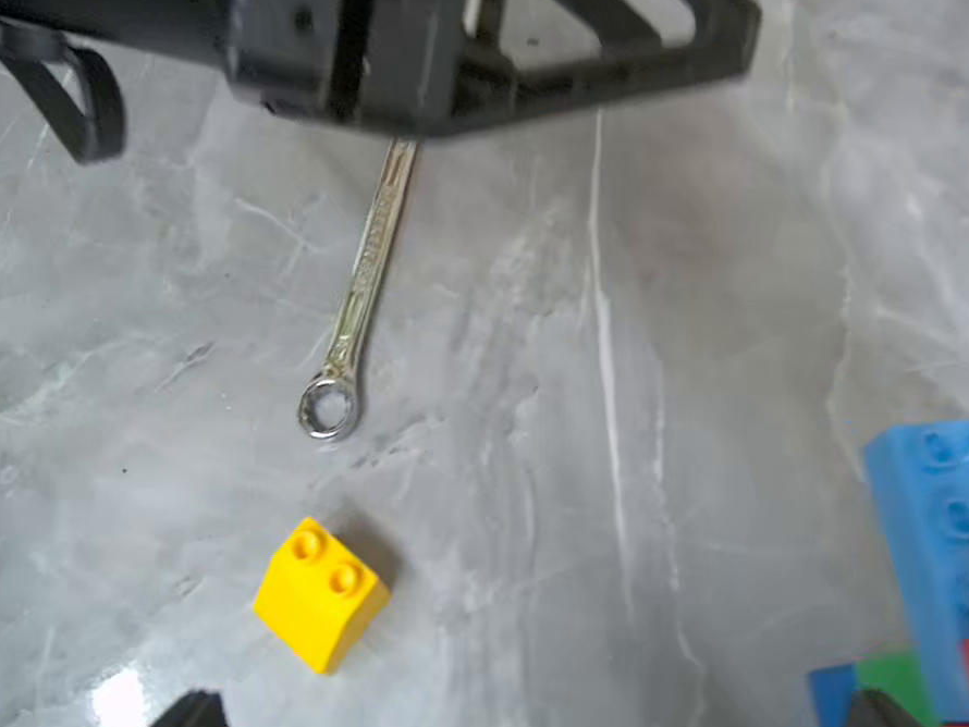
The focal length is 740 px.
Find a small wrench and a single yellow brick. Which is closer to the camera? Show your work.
Small wrench: pixel (358, 298), depth ≈ 30.4 cm
Single yellow brick: pixel (321, 593), depth ≈ 23.0 cm
Depths: 23.0 < 30.4
Closer: single yellow brick
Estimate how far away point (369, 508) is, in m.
0.272
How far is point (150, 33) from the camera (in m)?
0.122
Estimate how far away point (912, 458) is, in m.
0.185
